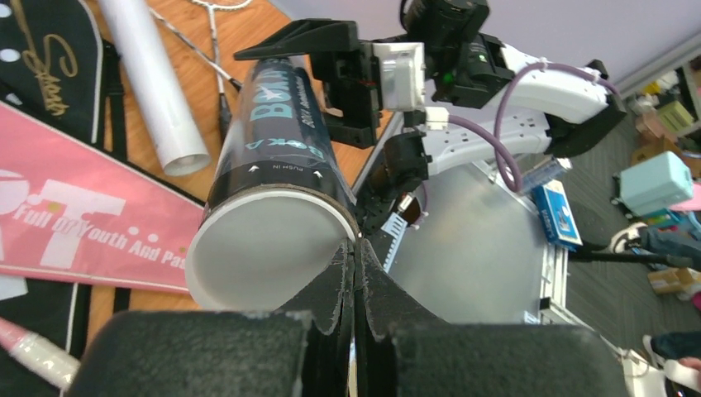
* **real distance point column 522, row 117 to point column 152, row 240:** 56.0 cm.
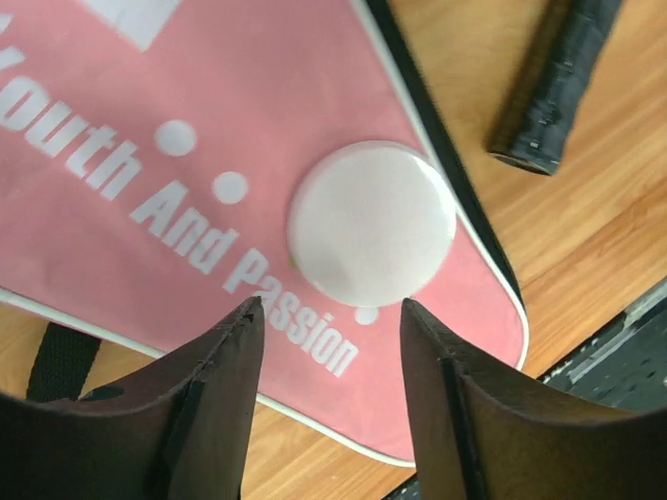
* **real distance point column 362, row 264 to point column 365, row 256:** 0.3 cm.
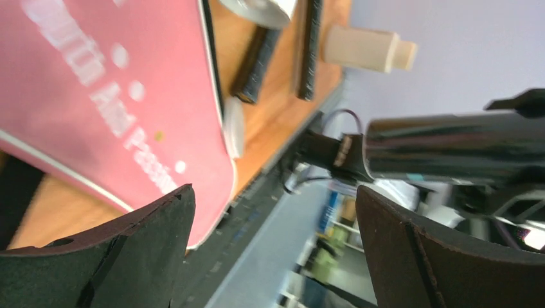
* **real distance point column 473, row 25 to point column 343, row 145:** 39.5 cm.
